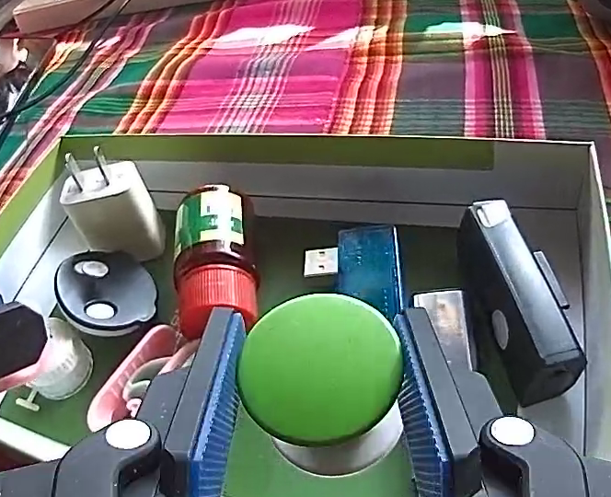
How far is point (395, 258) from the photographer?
0.194 m

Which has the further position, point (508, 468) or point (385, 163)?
point (385, 163)

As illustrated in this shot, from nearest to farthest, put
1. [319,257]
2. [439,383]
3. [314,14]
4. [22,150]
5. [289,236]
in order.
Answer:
[439,383]
[319,257]
[289,236]
[22,150]
[314,14]

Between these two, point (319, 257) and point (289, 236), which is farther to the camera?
point (289, 236)

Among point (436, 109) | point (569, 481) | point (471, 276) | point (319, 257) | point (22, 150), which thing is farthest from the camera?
point (22, 150)

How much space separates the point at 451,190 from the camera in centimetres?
21.5

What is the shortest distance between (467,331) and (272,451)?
0.242ft

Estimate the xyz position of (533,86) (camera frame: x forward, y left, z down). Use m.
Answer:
(0.271, -0.120, -0.082)

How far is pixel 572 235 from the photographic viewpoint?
0.201 metres

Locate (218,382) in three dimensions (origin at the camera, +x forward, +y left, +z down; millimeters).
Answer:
(98, 15, 24)

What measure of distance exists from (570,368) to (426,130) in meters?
0.149

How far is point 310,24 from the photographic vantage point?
358 mm

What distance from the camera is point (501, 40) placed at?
30.0cm

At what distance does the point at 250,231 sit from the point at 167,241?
0.177ft

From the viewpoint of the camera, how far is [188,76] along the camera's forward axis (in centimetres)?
33.2

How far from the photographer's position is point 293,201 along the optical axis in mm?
240

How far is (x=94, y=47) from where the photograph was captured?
1.333ft

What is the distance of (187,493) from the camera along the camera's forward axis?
2.97 inches

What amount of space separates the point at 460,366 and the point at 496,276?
0.256 feet

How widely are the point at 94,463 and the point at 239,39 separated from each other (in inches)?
13.20

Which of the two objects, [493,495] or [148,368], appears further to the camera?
[148,368]

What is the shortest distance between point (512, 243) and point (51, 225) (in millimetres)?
208

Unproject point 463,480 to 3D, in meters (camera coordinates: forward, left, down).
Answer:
(0.074, -0.022, 0.034)
